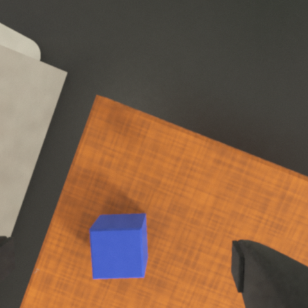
Which of these two is further from the camera: the block at (x=118, y=246), the surface at (x=161, y=74)? Answer in JSON.
=> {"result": "surface at (x=161, y=74)"}
The surface at (x=248, y=209) — depth, in inches? Answer in JSON.
=> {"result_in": 7.3}
The surface at (x=243, y=38) and the surface at (x=16, y=87): which one is nearer to the camera? Answer in JSON.
=> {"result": "surface at (x=16, y=87)"}
How far away does the surface at (x=33, y=171) sit from the point where this was shot, in inches? Answer in JSON.
=> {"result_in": 38.2}
If you measured from the camera, would the surface at (x=119, y=269) or the surface at (x=222, y=19) be closer? Answer in JSON.
=> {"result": "surface at (x=119, y=269)"}
